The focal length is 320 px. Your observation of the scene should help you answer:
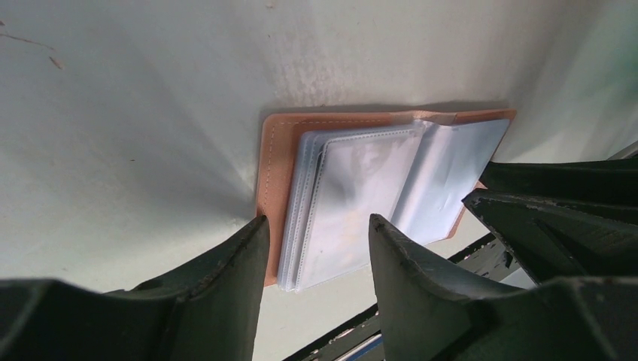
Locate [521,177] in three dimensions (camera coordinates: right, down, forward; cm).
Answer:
(12.2, -0.3, 19.6)

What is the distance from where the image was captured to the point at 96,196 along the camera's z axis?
109mm

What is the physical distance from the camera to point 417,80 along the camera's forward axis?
147 millimetres

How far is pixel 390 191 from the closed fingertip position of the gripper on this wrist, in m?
0.044

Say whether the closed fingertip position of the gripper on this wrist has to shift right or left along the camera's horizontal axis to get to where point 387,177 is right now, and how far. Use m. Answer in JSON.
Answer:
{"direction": "right", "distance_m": 0.035}

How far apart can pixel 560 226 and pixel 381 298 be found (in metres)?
0.111

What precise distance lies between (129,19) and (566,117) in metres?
0.278

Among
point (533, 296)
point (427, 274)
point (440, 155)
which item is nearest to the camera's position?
point (533, 296)

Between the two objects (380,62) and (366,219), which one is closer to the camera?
(380,62)

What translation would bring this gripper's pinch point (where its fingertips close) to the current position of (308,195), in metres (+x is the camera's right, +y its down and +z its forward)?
(-0.004, -0.012, -0.009)

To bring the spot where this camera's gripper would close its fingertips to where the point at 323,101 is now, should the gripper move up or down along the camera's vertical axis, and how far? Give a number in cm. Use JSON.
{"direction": "up", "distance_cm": 5.0}

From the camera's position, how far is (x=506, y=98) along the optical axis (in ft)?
0.614

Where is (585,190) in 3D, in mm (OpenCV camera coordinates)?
(149, 5, 179)

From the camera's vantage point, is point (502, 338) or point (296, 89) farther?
point (296, 89)

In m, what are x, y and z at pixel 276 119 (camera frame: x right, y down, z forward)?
(-0.017, -0.024, 0.123)

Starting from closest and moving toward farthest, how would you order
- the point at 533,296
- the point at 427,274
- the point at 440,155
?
the point at 533,296
the point at 427,274
the point at 440,155

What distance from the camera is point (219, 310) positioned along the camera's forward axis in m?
0.076

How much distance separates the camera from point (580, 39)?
0.615ft

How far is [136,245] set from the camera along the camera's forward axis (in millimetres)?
128

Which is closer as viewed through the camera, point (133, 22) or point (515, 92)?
point (133, 22)

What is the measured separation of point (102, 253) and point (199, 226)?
0.036 meters

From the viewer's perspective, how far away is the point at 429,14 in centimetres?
12.8

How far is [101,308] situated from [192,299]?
21 mm

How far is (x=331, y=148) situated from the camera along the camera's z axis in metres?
0.130

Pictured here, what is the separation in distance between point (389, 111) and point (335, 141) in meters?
0.036

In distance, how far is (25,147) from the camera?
92 mm
